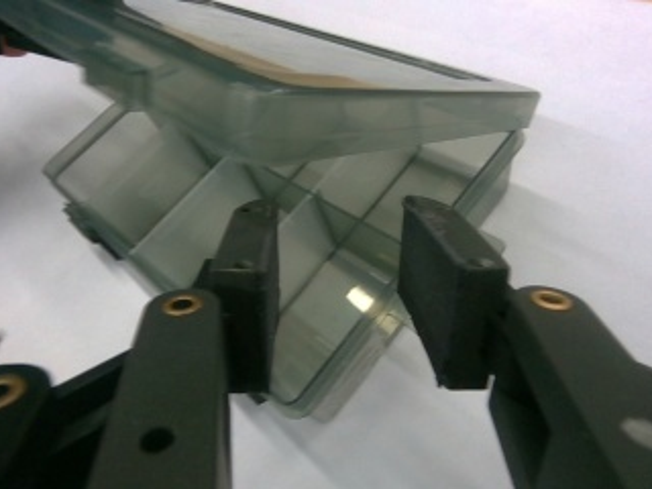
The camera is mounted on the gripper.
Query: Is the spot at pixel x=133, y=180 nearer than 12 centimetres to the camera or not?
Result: No
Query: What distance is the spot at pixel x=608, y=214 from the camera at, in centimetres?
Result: About 17.9 centimetres from the camera.
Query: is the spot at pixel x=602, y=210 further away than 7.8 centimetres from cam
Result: Yes
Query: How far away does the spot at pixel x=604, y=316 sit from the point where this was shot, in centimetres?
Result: Maybe 16.0 centimetres.
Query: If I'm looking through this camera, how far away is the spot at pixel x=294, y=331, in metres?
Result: The depth is 0.187 metres.
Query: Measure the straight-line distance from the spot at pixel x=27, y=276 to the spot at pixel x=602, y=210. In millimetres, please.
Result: Best guess: 296 millimetres.
